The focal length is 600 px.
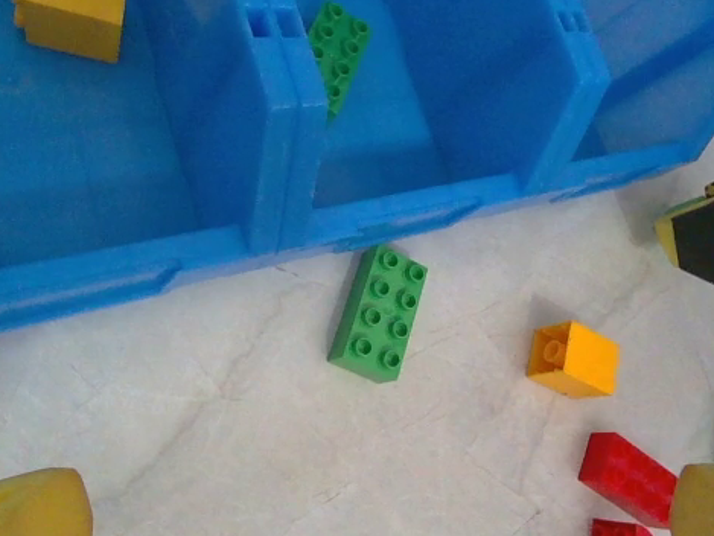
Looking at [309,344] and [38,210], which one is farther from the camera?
[309,344]

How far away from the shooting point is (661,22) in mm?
386

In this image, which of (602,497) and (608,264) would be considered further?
(608,264)

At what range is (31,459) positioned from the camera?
0.778 feet

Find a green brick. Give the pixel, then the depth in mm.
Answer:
(378, 311), 295 mm

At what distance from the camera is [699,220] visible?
36.5 centimetres

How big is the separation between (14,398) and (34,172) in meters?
0.096

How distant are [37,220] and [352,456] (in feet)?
0.589

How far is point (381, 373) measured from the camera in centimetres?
29.4

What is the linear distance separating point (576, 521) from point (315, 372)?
182 millimetres

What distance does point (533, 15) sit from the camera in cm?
28.6

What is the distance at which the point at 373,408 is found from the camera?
0.306 meters

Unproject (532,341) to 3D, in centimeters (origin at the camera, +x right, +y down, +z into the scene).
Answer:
(10.7, 4.5, 36.1)

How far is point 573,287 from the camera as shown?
0.388 meters

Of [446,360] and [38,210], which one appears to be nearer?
[38,210]

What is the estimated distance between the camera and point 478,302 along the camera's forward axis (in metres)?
0.352

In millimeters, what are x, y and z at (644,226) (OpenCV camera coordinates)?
(214, -31, 437)

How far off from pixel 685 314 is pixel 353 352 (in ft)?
0.930
